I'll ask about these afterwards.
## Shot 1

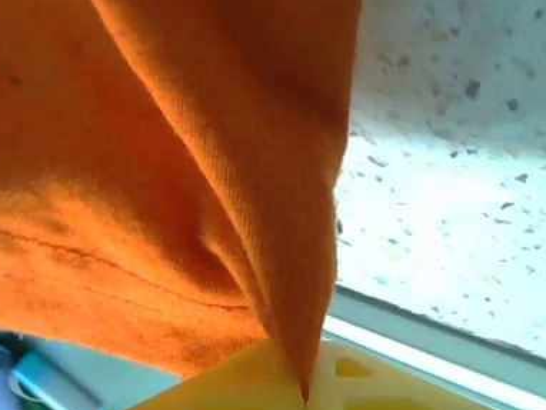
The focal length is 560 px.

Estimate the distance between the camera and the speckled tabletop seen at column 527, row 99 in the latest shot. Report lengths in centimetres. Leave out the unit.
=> 9.1
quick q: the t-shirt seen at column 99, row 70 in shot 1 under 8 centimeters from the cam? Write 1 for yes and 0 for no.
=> 0
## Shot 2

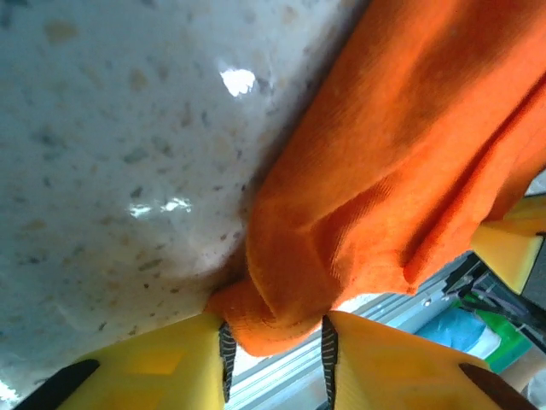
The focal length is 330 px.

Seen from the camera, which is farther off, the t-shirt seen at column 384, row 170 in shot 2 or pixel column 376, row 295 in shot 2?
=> pixel column 376, row 295 in shot 2
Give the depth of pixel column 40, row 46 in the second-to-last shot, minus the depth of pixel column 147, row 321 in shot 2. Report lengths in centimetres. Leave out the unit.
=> 4.9
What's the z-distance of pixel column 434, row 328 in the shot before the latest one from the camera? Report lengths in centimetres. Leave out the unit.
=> 15.9
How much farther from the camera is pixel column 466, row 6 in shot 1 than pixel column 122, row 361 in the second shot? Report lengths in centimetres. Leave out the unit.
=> 2.3
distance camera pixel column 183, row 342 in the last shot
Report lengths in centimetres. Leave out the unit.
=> 7.0
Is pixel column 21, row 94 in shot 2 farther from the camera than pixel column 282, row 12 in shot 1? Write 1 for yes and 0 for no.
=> 0
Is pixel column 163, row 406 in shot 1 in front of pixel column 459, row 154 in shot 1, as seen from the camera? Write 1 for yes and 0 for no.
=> 1
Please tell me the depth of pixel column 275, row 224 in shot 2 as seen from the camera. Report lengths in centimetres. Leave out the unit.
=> 7.2
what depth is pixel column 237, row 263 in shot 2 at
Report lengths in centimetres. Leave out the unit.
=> 8.5
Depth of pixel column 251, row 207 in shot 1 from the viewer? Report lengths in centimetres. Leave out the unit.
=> 8.8
